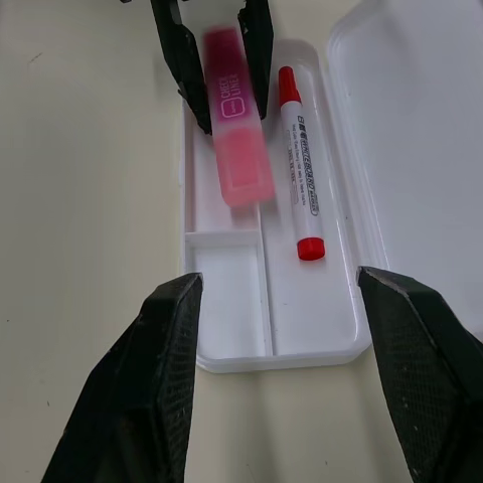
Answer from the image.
Question: Would you mind estimating how wide the pink highlighter is in inches? Roughly is fine.
Answer: 1

Question: Between the pink highlighter at <238, 138> and the marker at <305, 205>, what's the distance in inches? Roughly is fine.
Answer: 2

